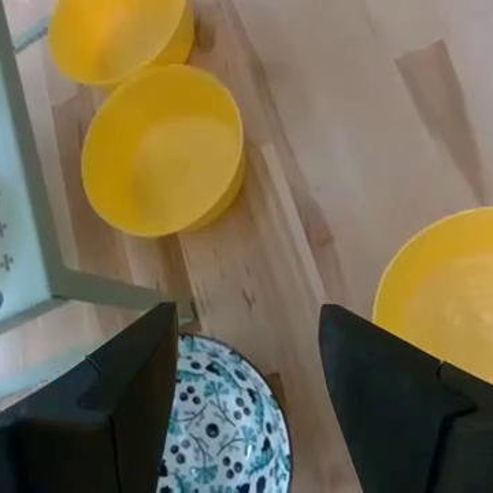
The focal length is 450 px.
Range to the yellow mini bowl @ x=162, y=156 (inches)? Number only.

13.5

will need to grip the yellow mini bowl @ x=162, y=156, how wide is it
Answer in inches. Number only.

4.5

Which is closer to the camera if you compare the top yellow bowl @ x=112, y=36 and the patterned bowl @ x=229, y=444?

patterned bowl

